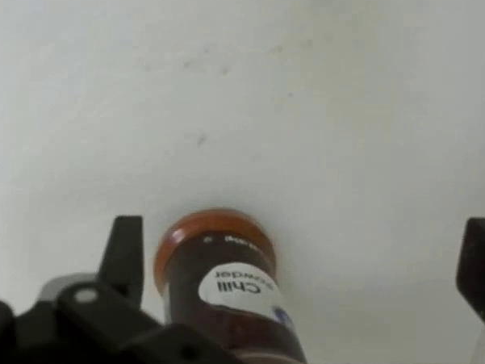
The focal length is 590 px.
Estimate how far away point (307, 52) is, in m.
0.215
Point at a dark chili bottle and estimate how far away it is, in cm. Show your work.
Location: (214, 257)
Opposite edges: (166, 312), (275, 281)
Span in the image = sqrt((275 - 166)^2 + (312 - 281)^2) = 113 px
Physical span: about 3.8 cm
Distance from the camera = focal length * physical span / span in the image = 590 * 3.8 / 113 = 19.8 cm
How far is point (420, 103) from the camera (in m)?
0.227
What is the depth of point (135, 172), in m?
0.229
